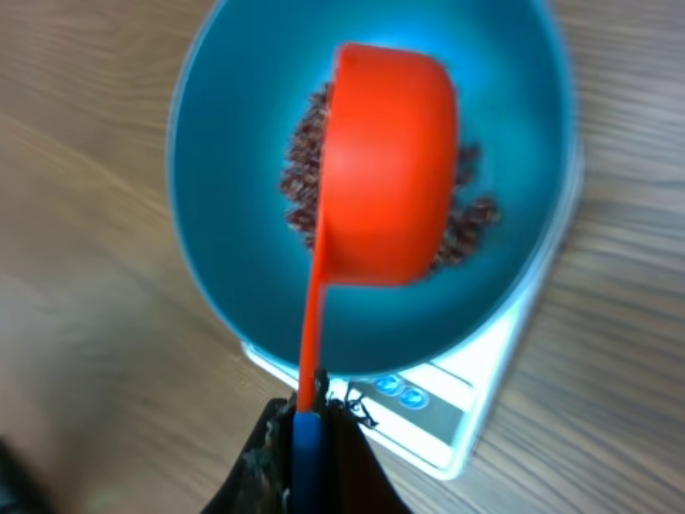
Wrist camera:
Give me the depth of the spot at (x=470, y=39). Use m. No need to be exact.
0.19
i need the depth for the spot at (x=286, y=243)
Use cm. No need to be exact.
24
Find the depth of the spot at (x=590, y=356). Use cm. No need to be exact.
22
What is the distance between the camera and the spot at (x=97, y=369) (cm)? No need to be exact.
42
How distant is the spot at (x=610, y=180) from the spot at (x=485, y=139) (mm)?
65
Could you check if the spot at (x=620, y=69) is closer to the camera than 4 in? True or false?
false
